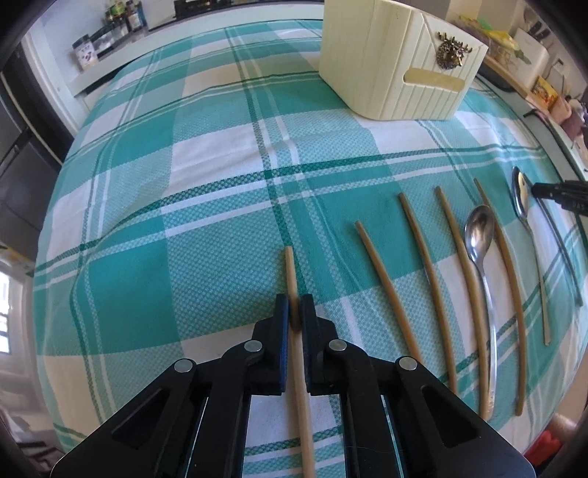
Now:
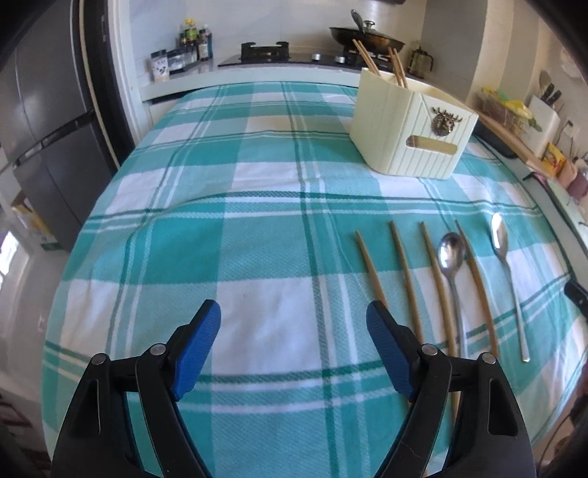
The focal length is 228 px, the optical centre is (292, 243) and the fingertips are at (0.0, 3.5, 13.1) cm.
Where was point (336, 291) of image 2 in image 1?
[341, 327]
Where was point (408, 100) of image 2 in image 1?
[405, 22]
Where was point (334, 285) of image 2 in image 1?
[338, 318]
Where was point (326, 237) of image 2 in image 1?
[315, 239]
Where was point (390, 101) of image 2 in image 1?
[378, 23]
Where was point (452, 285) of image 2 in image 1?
[481, 273]
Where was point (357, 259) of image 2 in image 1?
[365, 267]
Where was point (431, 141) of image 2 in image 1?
[435, 75]
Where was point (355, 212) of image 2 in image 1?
[349, 186]
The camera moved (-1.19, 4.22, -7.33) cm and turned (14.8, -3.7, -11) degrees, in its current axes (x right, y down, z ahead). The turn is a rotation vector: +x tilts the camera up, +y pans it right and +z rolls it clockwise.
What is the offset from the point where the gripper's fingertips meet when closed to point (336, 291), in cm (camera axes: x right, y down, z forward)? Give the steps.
Match in image 1: (341, 327)
Lens distortion: small
Corrected for the turn = (341, 327) rotated by (-14.8, 3.7, 11) degrees = (339, 416)
Shift in y = 416 − 291 = 125 px
Pixels from centre = 416 − 243 = 173 px
Depth = (focal length × move down − pixels from centre × move ahead) ÷ shift = (228 × 4.22 − 173 × (-7.33)) ÷ 125 = (962.16 − (-1268.09)) ÷ 125 = 2230.25 ÷ 125 = 17.8 cm
Right of the camera ≈ 3.5 cm
Down from the camera ≈ 3.9 cm
From the fingertips = (right, down, depth) − fingertips = (3.5, 3.9, 17.8) − (0.0, 3.5, 13.1) = (3.5, 0.4, 4.7) cm
Would the fingertips close on that exact spot? no
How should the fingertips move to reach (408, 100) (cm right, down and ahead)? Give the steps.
Match in image 1: (405, 22)
Lens distortion: too large to triangulate
Depth ≈ 19.2 cm
Right of the camera ≈ 12.9 cm
Down from the camera ≈ -15.9 cm
From the fingertips = (right, down, depth) − fingertips = (12.9, -15.9, 19.2) − (0.0, 3.5, 13.1) = (12.9, -19.4, 6.1) cm
Would the fingertips close on that exact spot? no
